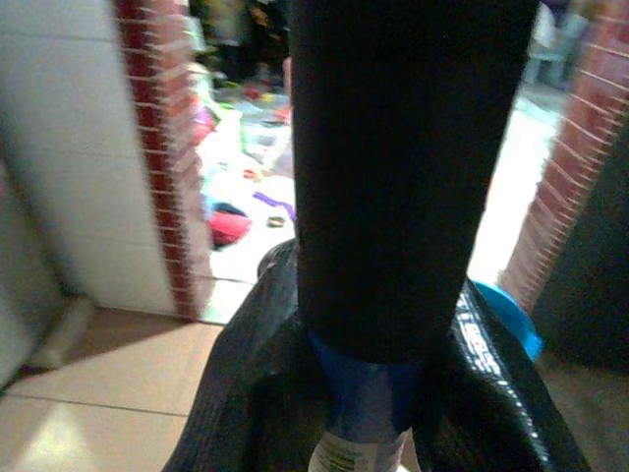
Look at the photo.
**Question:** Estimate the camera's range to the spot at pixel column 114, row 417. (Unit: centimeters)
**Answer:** It's roughly 88.4 cm from the lens.

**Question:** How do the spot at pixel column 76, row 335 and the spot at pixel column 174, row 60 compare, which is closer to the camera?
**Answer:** I'd say the spot at pixel column 174, row 60.

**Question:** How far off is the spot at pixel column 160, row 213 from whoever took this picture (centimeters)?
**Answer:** I'd say 91.8 cm.

